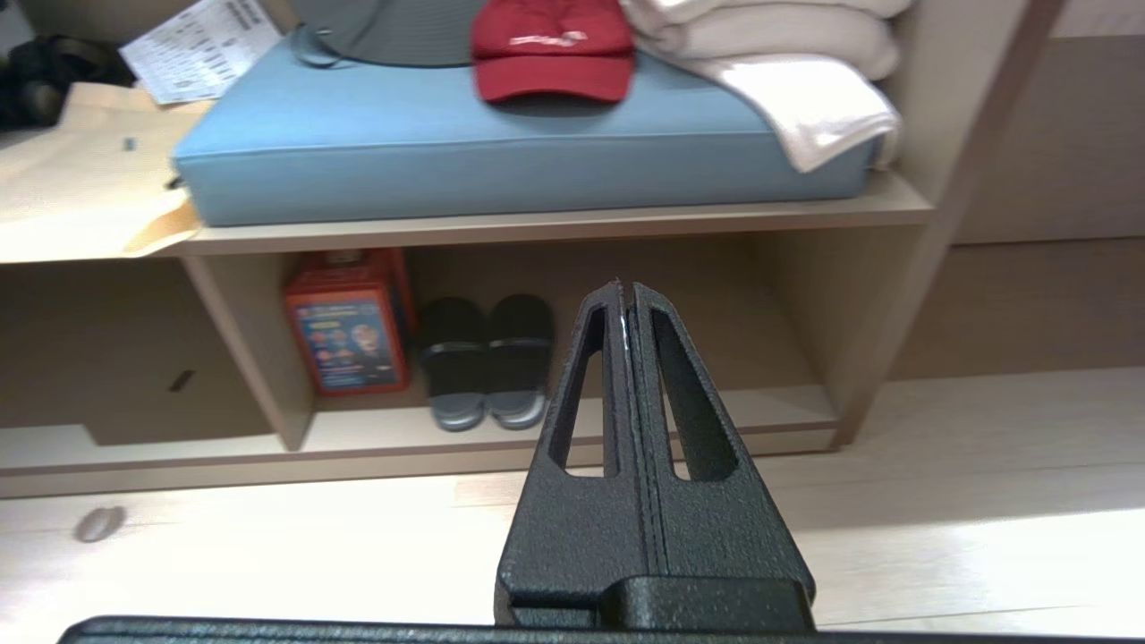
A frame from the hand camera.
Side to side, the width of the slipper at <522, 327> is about 9.5 cm.
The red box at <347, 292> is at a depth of 78.0 cm.
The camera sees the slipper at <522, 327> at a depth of 95.5 cm.
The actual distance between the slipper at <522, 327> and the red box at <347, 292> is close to 28.5 cm.
